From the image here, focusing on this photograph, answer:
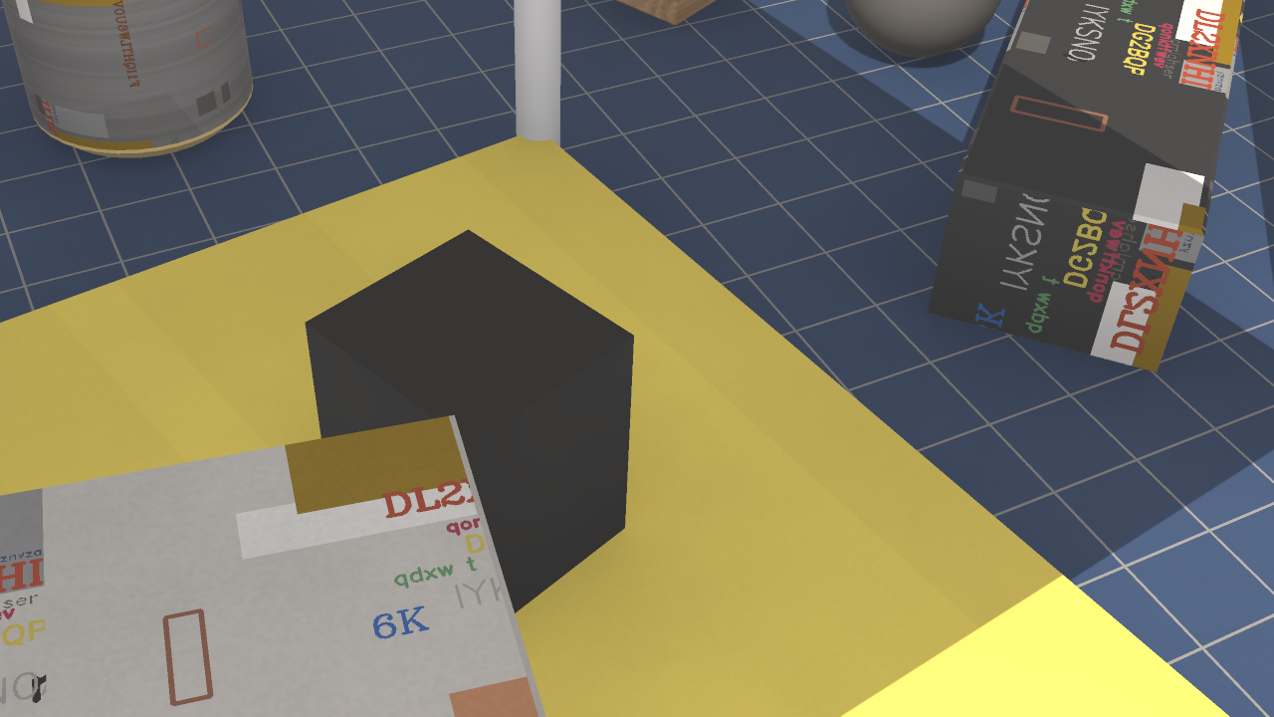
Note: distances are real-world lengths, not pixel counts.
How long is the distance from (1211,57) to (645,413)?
161mm

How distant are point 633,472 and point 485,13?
0.191 meters

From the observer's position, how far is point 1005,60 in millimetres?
343

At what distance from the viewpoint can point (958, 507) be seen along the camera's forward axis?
0.275 metres

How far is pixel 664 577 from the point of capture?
0.853ft

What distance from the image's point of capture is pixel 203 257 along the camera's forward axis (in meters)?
0.320

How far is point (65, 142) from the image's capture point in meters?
0.363

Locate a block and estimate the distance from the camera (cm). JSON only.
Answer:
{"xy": [502, 390], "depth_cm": 22.8}

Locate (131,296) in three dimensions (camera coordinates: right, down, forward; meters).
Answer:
(-0.101, -0.012, 0.310)

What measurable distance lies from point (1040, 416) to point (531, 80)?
0.133 metres

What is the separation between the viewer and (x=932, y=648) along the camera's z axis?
0.251 meters

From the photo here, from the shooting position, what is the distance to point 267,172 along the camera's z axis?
0.365 meters

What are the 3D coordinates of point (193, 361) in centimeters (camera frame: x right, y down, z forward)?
(-8.5, 0.1, 29.6)

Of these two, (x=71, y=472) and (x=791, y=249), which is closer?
(x=71, y=472)

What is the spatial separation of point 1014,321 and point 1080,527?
55 millimetres

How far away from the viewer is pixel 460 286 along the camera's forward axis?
0.806 ft

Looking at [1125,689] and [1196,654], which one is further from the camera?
[1196,654]

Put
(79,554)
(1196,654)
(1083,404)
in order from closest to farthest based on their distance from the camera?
1. (79,554)
2. (1196,654)
3. (1083,404)
